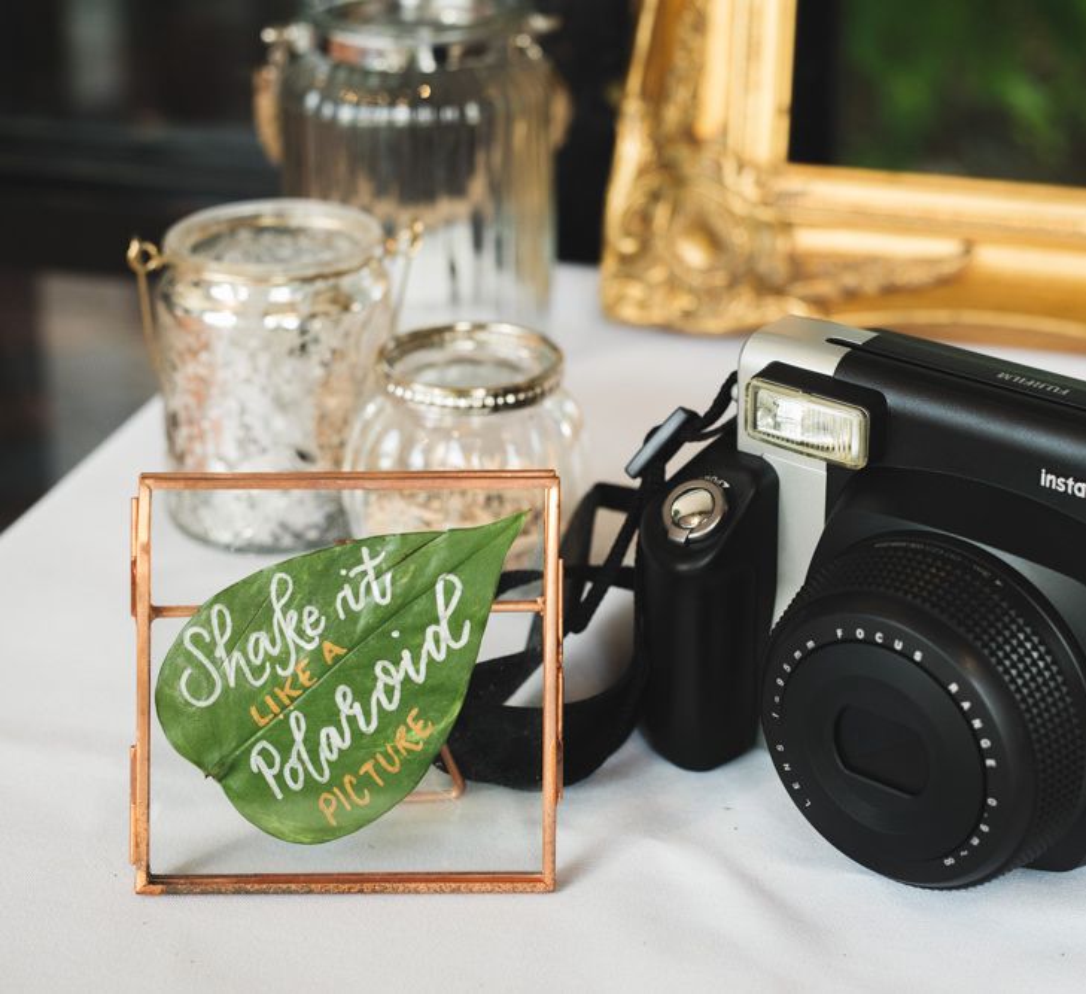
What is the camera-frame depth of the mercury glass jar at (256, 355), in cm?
71.8
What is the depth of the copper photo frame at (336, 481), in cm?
52.1
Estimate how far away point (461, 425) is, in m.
0.671
